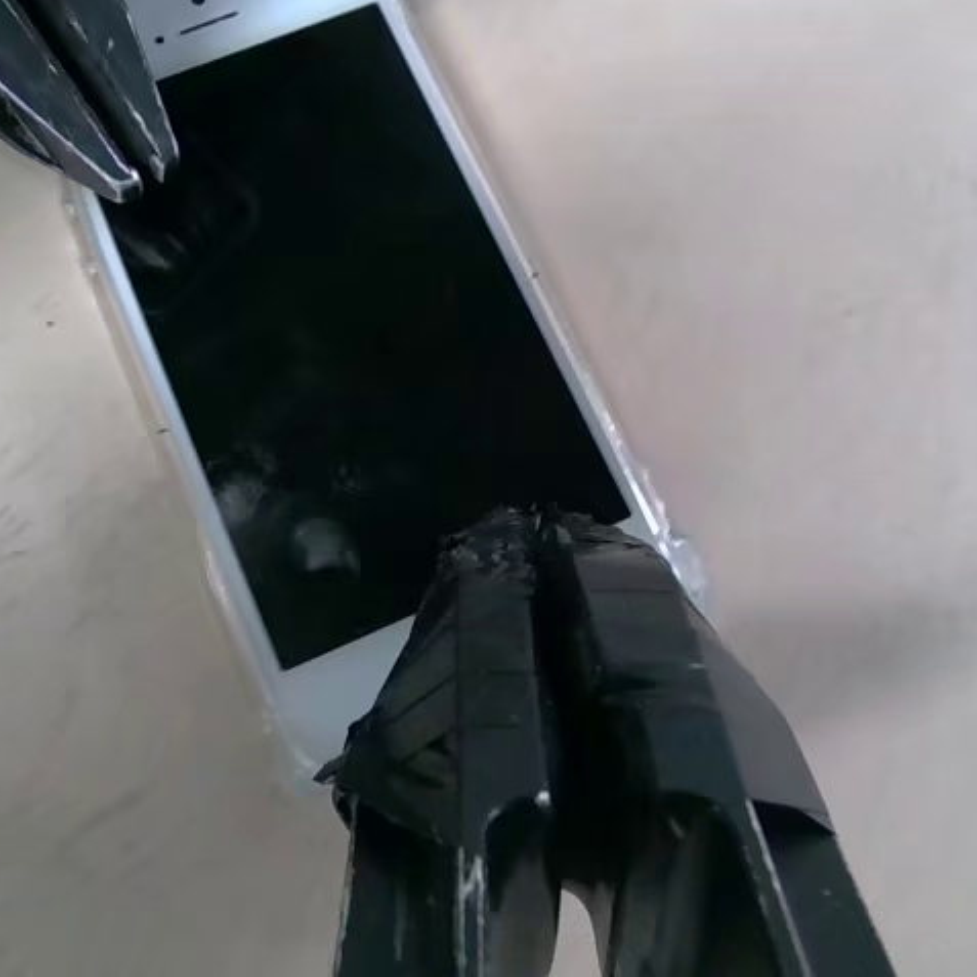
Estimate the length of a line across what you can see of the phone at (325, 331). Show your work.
Physical size ≈ 5.5 cm
Endpoints: (152, 421), (512, 235)
Apparent size = √((512 - 152)² + (421 - 235)²) = 405 px
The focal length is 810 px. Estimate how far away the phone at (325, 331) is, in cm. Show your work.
Depth = focal length · physical size / apparent size = 810 · 5.5 / 405 = 11.0 cm
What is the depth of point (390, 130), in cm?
11.4
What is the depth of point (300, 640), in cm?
9.8
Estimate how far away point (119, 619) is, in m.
0.100
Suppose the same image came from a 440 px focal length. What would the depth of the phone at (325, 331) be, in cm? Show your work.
Depth = focal length · physical size / apparent size = 440 · 5.5 / 405 = 6.0 cm
